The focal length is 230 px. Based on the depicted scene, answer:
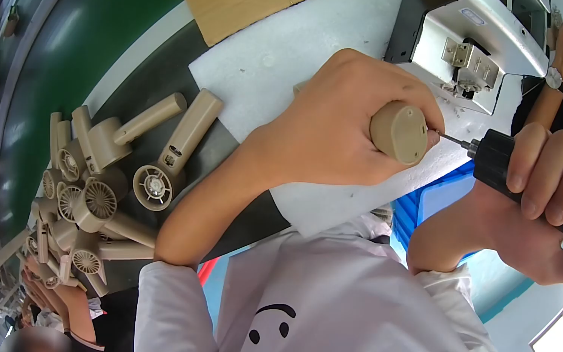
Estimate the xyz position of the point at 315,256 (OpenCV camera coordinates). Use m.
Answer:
(0.049, 0.119, 0.324)

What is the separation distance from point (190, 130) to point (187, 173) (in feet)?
0.253

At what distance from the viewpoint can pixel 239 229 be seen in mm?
341

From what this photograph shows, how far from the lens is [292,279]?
0.884ft

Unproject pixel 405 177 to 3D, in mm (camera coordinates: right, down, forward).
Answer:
(163, 3, 277)

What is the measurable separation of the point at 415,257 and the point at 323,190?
6.88 inches

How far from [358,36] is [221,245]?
13.70 inches

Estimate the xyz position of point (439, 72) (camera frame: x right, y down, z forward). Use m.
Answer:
(0.145, -0.096, 0.163)

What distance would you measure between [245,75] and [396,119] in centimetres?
19.5

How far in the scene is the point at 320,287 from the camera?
0.255 metres

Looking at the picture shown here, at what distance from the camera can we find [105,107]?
273 millimetres

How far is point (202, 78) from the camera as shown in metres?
0.247

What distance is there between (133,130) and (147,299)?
0.199m

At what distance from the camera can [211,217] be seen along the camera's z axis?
0.651 ft

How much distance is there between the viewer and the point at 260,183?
0.163 meters

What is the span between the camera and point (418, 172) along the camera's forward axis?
0.272 metres

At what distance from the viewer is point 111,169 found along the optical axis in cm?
28.3
